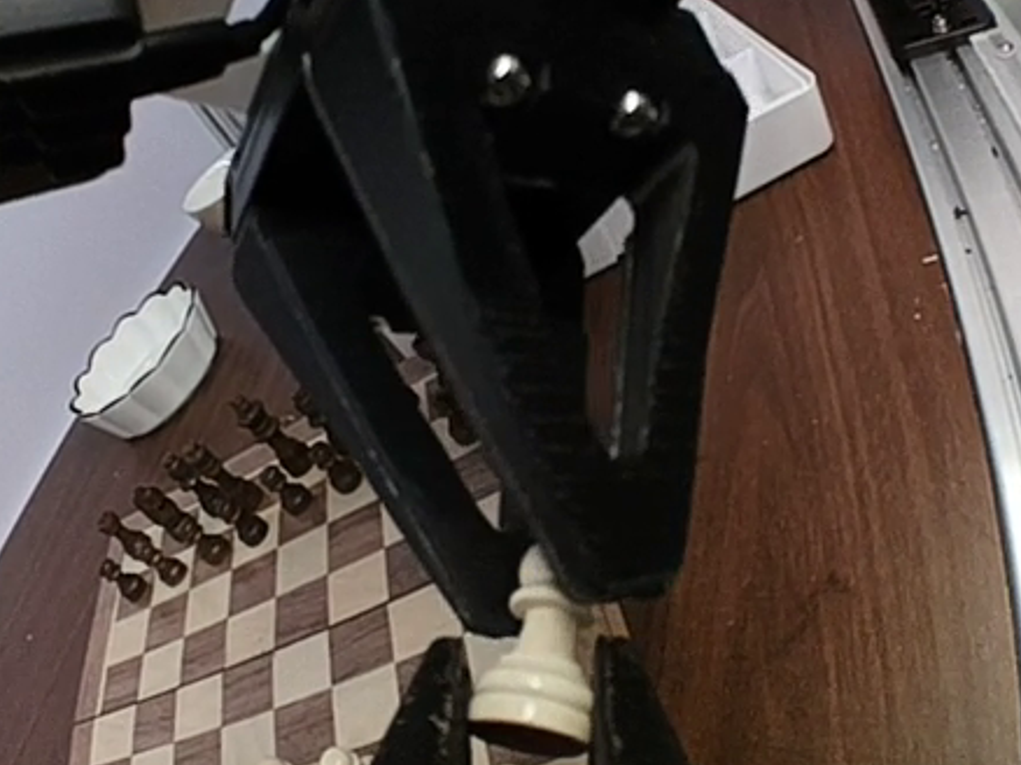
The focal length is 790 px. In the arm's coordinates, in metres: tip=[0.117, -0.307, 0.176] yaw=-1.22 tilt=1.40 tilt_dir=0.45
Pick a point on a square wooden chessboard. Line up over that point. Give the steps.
Square wooden chessboard: at (280, 654)
Spot straight below the gripper: (532, 675)
Error right in the picture ≈ -0.189 m
Error up in the picture ≈ 0.097 m
Picture right, in the arm's axes = (cos(yaw), sin(yaw)) = (cos(-1.22), sin(-1.22)) = (0.344, -0.939)
Picture up, in the arm's axes = (-sin(yaw), cos(yaw)) = (0.939, 0.344)
Move = error right × picture right + error up × picture up = -0.189 × (0.344, -0.939) + 0.097 × (0.939, 0.344) = (0.026, 0.211) m
New position = tip + move = (0.117, -0.307) + (0.026, 0.211) = (0.143, -0.096) m
Distance to move = √(0.026² + 0.211²) = 0.213 m
Lined up before the move (within 0.02 m)? 0.213 ≥ 0.02, so no
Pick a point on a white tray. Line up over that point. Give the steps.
White tray: at (789, 134)
Spot straight below the gripper: (532, 675)
Error right in the picture ≈ 0.082 m
Error up in the picture ≈ 0.311 m
Picture right, in the arm's axes = (cos(yaw), sin(yaw)) = (cos(-1.22), sin(-1.22)) = (0.344, -0.939)
Picture up, in the arm's axes = (-sin(yaw), cos(yaw)) = (0.939, 0.344)
Move = error right × picture right + error up × picture up = 0.082 × (0.344, -0.939) + 0.311 × (0.939, 0.344) = (0.320, 0.030) m
New position = tip + move = (0.117, -0.307) + (0.320, 0.030) = (0.437, -0.277) m
Distance to move = √(0.320² + 0.030²) = 0.321 m
Lined up before the move (within 0.02 m)? 0.321 ≥ 0.02, so no
